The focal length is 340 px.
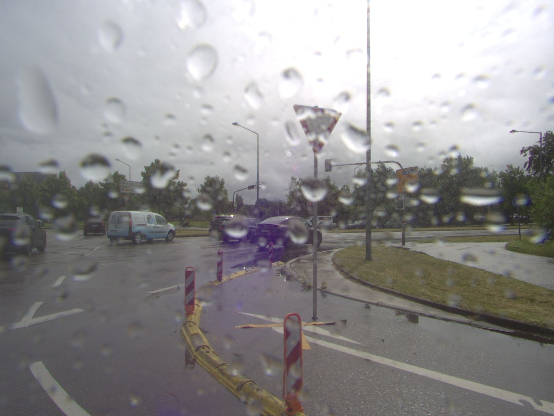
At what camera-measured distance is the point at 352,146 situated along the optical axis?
5366 mm

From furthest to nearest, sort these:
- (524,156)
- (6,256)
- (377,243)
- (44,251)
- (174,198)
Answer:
(174,198) > (524,156) > (377,243) > (44,251) > (6,256)

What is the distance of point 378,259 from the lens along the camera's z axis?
1257cm

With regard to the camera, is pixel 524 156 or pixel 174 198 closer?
pixel 524 156

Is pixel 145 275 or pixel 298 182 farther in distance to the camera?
pixel 298 182

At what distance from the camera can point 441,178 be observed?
68.6 metres

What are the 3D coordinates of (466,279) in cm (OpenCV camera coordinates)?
(500, 181, 915)

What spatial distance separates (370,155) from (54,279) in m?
10.1

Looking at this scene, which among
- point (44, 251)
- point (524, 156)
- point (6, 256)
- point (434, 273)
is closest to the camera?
point (434, 273)

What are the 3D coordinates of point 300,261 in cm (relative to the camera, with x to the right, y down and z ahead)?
(84, 184, 1226)

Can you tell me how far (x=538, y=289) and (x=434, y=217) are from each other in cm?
7176

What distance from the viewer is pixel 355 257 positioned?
12.8 m

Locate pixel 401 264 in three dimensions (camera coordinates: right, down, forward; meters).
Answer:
(4.03, 1.77, 11.14)

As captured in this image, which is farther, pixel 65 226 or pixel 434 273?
pixel 65 226

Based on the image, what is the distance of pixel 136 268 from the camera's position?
10068 mm

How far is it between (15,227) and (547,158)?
44.2 meters

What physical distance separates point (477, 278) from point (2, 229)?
1435 centimetres

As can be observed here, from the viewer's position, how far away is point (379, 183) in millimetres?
59044

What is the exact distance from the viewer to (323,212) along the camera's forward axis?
6388 cm

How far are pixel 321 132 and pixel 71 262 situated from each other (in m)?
9.52

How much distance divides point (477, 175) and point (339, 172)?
6853 cm

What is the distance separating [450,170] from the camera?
214 ft

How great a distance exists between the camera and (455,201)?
68.2 meters
